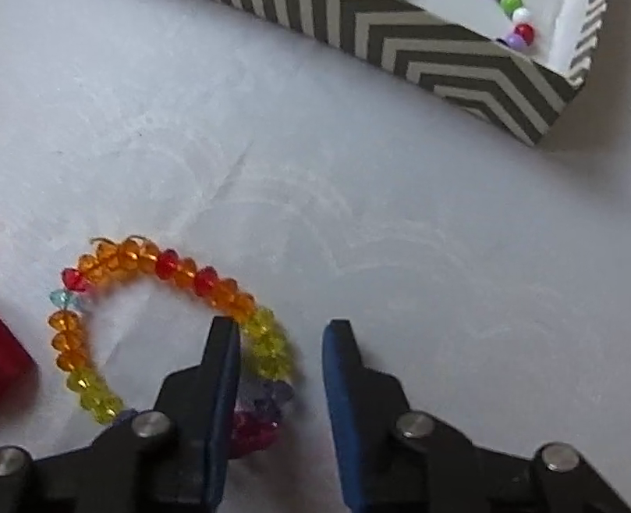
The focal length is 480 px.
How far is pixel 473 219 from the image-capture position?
0.14m

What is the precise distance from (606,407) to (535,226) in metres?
0.06

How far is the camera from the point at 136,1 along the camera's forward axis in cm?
17.4

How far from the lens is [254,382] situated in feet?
0.41

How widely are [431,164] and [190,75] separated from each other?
0.09 meters

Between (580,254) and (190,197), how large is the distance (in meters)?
0.13

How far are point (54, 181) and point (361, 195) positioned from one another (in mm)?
104

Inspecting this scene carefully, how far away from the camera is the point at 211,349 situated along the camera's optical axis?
0.10 metres

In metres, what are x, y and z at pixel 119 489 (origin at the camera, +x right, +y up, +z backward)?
(-0.029, -0.036, -0.062)

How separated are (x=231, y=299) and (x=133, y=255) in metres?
0.03

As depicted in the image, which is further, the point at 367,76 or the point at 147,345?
the point at 367,76

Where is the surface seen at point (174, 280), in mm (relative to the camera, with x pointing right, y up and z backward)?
(-41, -7, -134)

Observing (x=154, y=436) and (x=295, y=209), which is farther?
(x=295, y=209)

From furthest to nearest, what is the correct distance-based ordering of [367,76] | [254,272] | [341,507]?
[367,76] → [254,272] → [341,507]

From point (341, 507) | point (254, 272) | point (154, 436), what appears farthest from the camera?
point (254, 272)

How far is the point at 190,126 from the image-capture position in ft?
0.50

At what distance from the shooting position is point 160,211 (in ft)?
0.47

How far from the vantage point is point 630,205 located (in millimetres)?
147

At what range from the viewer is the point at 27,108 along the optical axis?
0.16 m

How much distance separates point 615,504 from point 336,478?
7.7 cm

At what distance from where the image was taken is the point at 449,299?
5.38 inches

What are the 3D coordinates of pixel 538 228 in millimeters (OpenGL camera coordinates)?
(73, 8, -144)

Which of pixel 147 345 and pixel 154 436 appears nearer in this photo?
pixel 154 436
